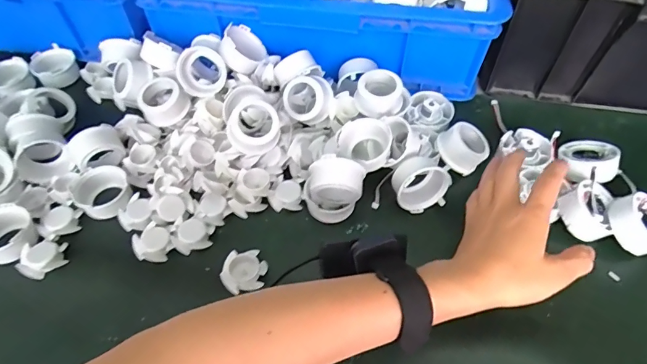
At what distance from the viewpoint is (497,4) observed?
44.7 cm

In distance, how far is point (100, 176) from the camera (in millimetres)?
439

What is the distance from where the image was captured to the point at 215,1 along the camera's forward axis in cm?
47.5

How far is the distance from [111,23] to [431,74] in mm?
399

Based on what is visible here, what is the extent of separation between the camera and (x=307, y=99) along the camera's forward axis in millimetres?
490

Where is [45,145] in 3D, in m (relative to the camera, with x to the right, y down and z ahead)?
(-0.296, -0.039, 0.447)

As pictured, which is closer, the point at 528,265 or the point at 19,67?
the point at 528,265

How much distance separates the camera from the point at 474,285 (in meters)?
0.29

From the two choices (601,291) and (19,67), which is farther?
(19,67)

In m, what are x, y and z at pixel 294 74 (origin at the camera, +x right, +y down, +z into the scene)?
(-0.033, -0.122, 0.477)

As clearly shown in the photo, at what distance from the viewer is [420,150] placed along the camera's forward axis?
1.488 ft

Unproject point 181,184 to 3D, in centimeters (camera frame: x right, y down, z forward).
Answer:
(-14.6, 0.2, 43.1)

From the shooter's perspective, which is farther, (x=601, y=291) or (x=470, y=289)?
(x=601, y=291)

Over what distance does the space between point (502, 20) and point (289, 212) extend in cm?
29.8

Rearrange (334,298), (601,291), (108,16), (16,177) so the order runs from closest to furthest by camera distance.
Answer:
(334,298)
(601,291)
(16,177)
(108,16)

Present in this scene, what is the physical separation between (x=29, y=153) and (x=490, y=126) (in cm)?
51.1

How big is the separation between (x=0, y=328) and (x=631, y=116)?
77.0 cm

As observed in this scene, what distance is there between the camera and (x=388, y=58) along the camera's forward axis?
1.648ft

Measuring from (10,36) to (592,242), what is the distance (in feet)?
3.07

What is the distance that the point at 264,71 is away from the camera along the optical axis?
0.49 metres

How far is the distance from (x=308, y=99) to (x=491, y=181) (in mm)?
226

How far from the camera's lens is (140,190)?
1.454 ft

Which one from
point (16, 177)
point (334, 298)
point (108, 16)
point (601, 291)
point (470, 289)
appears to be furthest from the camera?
point (108, 16)
